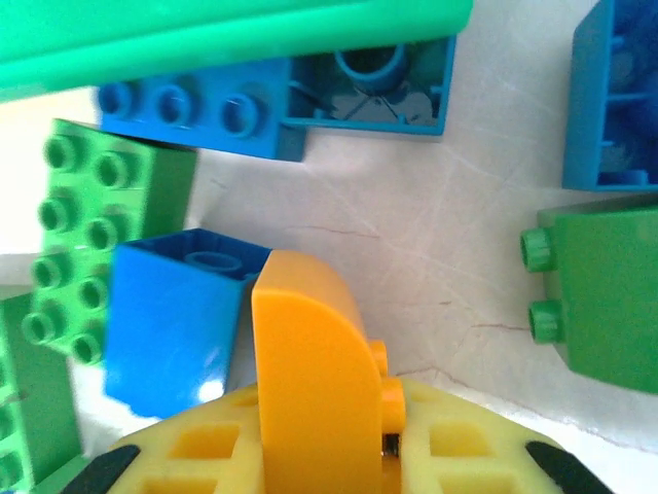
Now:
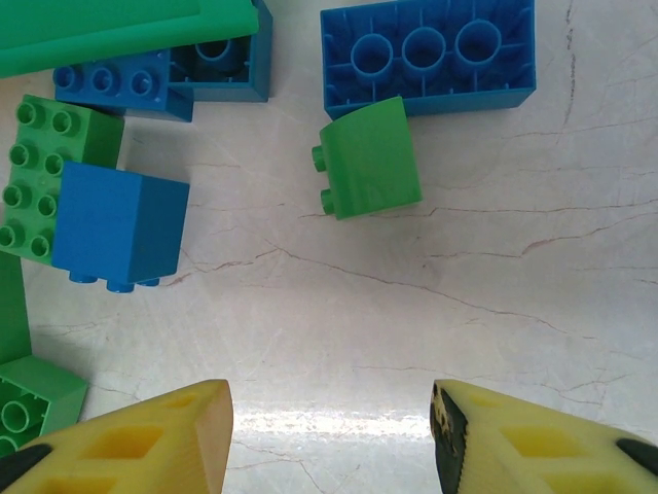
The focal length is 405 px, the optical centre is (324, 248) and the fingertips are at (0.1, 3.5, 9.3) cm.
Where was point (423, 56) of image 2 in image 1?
out of view
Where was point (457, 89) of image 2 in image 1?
out of view
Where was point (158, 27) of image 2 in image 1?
[284, 21]
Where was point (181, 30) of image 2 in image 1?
[324, 29]
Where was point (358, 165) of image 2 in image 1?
out of view
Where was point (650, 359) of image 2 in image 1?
out of view
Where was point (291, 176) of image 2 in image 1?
[466, 262]
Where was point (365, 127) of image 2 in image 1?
out of view
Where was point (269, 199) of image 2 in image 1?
[426, 293]
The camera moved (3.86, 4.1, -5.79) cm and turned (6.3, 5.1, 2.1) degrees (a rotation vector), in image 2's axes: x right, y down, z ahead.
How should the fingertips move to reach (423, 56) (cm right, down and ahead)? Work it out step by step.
In image 1: out of view, so can't triangulate
Estimated depth ≈ 13.3 cm
Right of the camera = (x - centre x) * depth / focal length = (423 - 324) * 13.3 / 405 = 3.3 cm
Down from the camera = (y - centre y) * depth / focal length = (56 - 248) * 13.3 / 405 = -6.3 cm
From the fingertips = (right, down, depth) - fingertips = (3.3, -6.3, 13.3) - (0.1, 3.5, 9.3) = (3.2, -9.8, 4.0) cm
Is that point where the fingertips would close? no
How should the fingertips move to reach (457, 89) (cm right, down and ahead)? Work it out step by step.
In image 1: out of view, so can't triangulate
Estimated depth ≈ 13.1 cm
Right of the camera = (x - centre x) * depth / focal length = (457 - 324) * 13.1 / 405 = 4.3 cm
Down from the camera = (y - centre y) * depth / focal length = (89 - 248) * 13.1 / 405 = -5.1 cm
From the fingertips = (right, down, depth) - fingertips = (4.3, -5.1, 13.1) - (0.1, 3.5, 9.3) = (4.2, -8.6, 3.8) cm
Is that point where the fingertips would close? no
